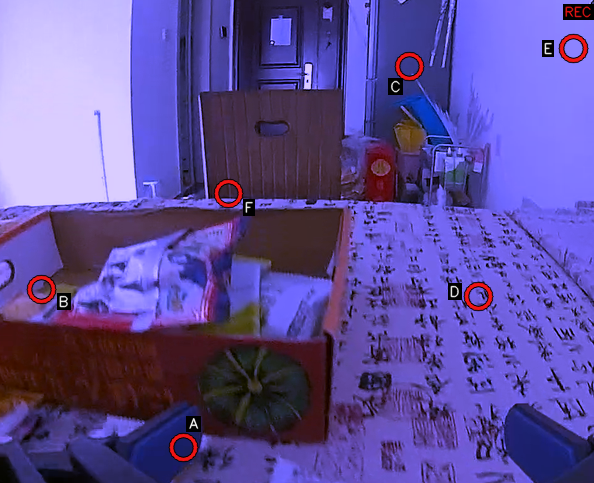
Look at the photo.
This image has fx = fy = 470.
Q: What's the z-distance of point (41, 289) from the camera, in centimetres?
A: 43.3 cm
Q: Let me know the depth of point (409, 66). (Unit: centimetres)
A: 287.0 cm
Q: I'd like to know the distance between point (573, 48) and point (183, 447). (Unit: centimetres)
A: 138.8 cm
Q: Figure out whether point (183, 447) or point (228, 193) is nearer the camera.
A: point (183, 447)
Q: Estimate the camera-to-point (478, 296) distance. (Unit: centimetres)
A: 40.3 cm
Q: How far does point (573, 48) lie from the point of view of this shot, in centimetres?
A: 106.9 cm
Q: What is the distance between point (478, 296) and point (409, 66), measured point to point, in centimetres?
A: 280.6 cm
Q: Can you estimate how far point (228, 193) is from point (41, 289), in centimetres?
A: 83.9 cm
